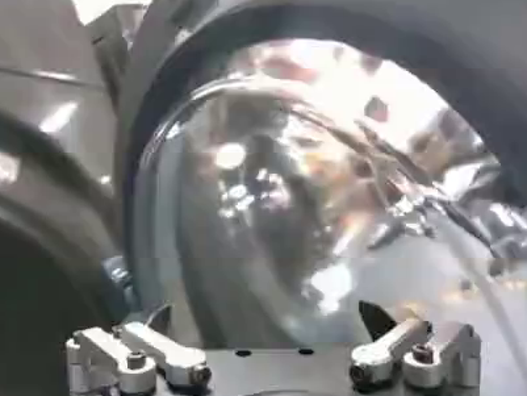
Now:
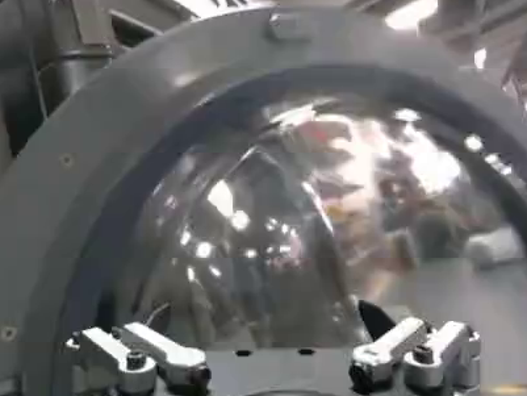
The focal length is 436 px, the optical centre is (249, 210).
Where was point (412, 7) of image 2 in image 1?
out of view
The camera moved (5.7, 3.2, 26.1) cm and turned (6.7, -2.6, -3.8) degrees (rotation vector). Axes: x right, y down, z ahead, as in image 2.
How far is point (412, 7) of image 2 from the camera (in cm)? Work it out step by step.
Same point in image 1: out of view, so can't triangulate
Depth ≈ 685.6 cm
